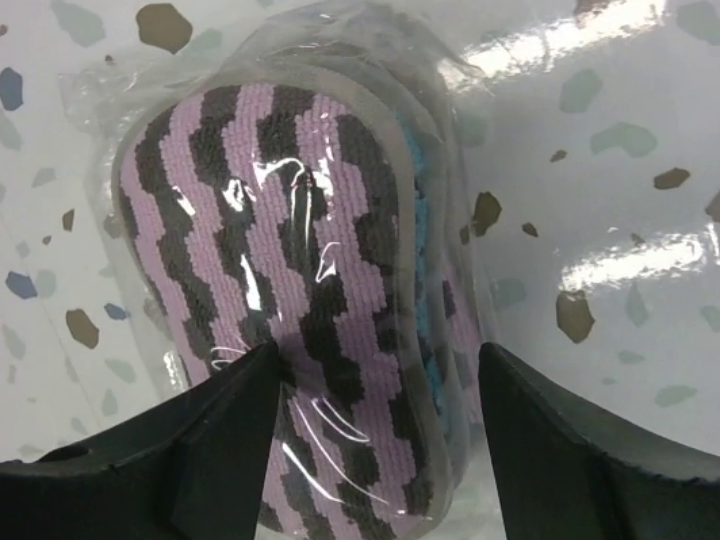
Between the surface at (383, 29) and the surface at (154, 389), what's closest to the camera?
surface at (383, 29)
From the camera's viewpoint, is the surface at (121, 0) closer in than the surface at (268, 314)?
No
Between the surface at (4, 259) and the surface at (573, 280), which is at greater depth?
surface at (4, 259)
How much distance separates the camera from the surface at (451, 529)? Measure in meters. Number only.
0.217
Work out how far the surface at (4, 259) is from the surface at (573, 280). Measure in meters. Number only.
0.232
